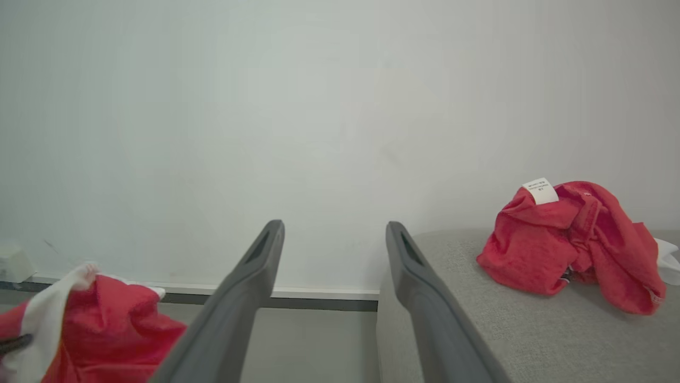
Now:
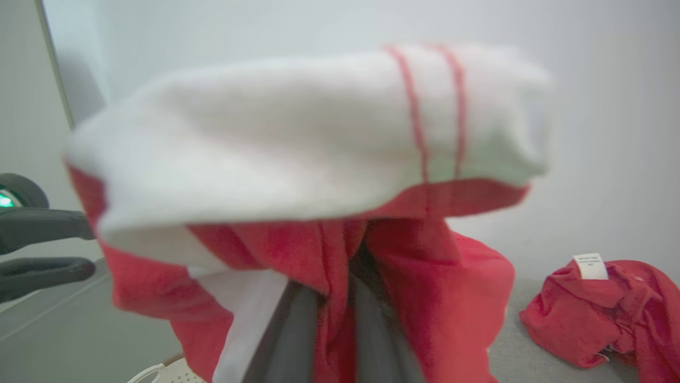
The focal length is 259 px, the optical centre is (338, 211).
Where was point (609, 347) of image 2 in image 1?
[568, 269]
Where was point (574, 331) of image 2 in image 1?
[537, 260]
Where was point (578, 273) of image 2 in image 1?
[531, 200]
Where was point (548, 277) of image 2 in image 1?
[500, 214]
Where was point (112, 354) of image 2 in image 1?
out of view
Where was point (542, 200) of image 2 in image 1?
[470, 152]
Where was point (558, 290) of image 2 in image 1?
[513, 223]
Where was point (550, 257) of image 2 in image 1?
[482, 206]
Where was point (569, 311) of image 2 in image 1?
[528, 241]
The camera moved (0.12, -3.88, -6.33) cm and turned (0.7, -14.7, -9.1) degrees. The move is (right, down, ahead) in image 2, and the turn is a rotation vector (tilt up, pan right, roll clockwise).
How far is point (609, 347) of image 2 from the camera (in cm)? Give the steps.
Match in image 1: (568, 269)
Lens distortion: too large to triangulate
Estimated depth ≈ 26.7 cm
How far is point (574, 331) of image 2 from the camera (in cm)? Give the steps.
Match in image 1: (537, 260)
Lens distortion: too large to triangulate
Estimated depth ≈ 27.0 cm
